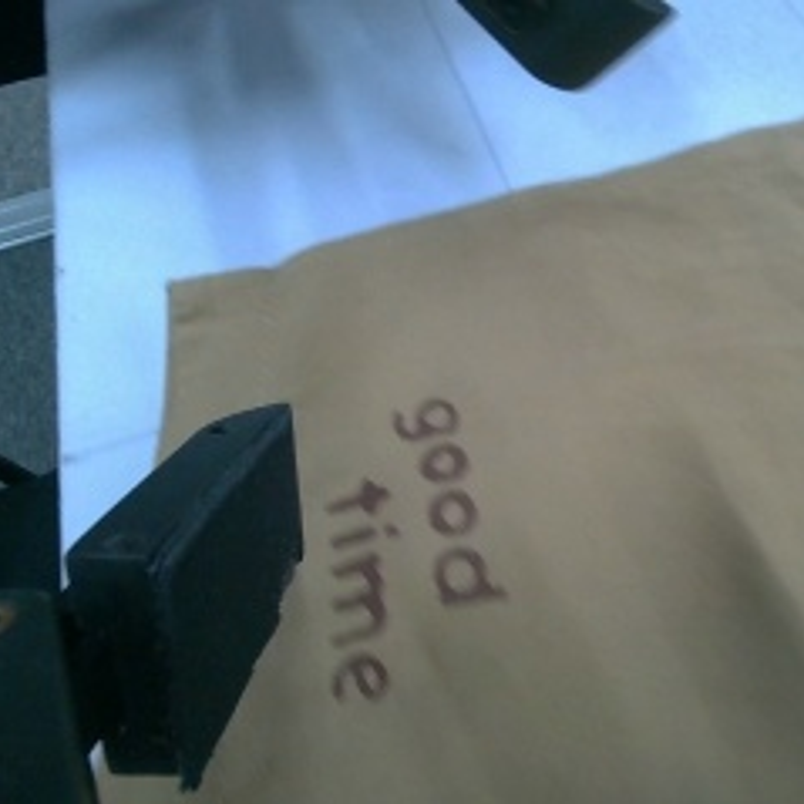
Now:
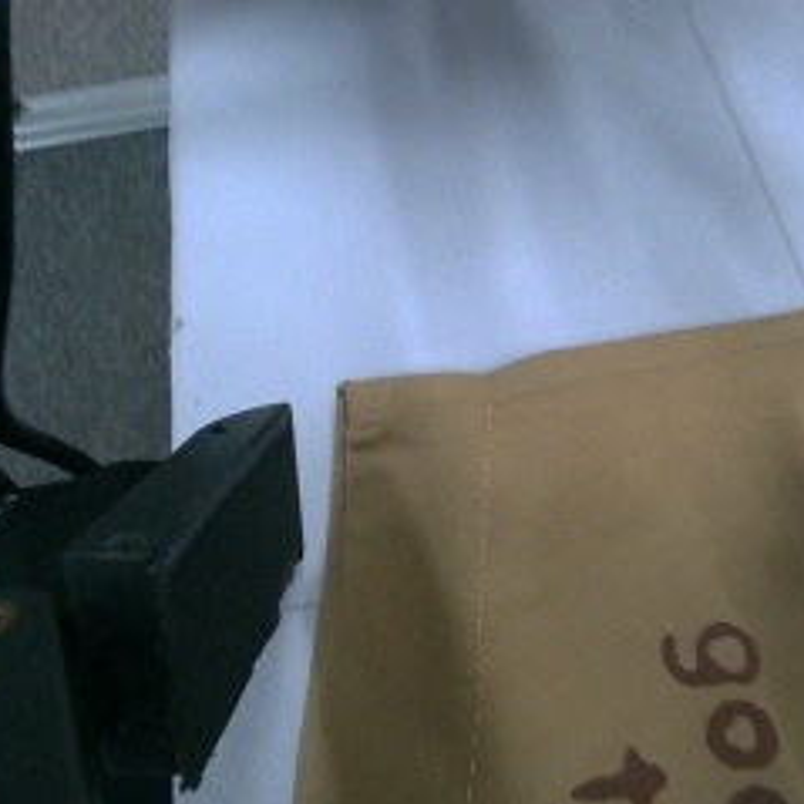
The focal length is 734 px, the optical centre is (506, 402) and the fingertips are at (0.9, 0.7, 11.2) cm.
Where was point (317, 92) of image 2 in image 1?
[157, 112]
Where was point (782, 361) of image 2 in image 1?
[484, 230]
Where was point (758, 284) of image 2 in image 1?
[467, 182]
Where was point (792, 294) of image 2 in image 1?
[493, 185]
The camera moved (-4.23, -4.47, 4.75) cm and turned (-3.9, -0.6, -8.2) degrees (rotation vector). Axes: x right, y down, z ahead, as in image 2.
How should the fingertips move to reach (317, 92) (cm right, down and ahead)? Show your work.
Match in image 1: (157, 112)
Lens distortion: small
Without the rotation = (157, 112) rotated by (3.9, 0.6, 8.2) degrees = (205, 6)
Parallax in x = 205 − 317 = -112 px
Pixels from centre = 205 − 506 = -301 px
Depth = (focal length × move right − pixels from centre × move ahead) / parallax = (734 × (-4.23) − (-301) × 4.75) / (-112) = (-3104.82 − (-1429.75)) / (-112) = -1675.07 / (-112) = 15.0 cm
Right of the camera = (x − centre x) × depth / focal length = (317 − 506) × 15.0 / 734 = -3.9 cm
Down from the camera = (y − centre y) × depth / focal length = (92 − 402) × 15.0 / 734 = -6.3 cm
From the fingertips = (right, down, depth) − fingertips = (-3.9, -6.3, 15.0) − (0.9, 0.7, 11.2) = (-4.8, -7.0, 3.8) cm
Would the fingertips close on that exact spot? no
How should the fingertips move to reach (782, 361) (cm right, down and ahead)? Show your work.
Match in image 1: (484, 230)
Lens distortion: small
Without the rotation = (484, 230) rotated by (3.9, 0.6, 8.2) degrees = (520, 176)
Parallax in x = 520 − 782 = -262 px
Pixels from centre = 520 − 506 = 14 px
Depth = (focal length × move right − pixels from centre × move ahead) / parallax = (734 × (-4.23) − 14 × 4.75) / (-262) = (-3104.82 − 66.5) / (-262) = -3171.32 / (-262) = 12.1 cm
Right of the camera = (x − centre x) × depth / focal length = (782 − 506) × 12.1 / 734 = 4.5 cm
Down from the camera = (y − centre y) × depth / focal length = (361 − 402) × 12.1 / 734 = -0.7 cm
From the fingertips = (right, down, depth) − fingertips = (4.5, -0.7, 12.1) − (0.9, 0.7, 11.2) = (3.6, -1.4, 0.9) cm
Would the fingertips close on that exact spot? maybe
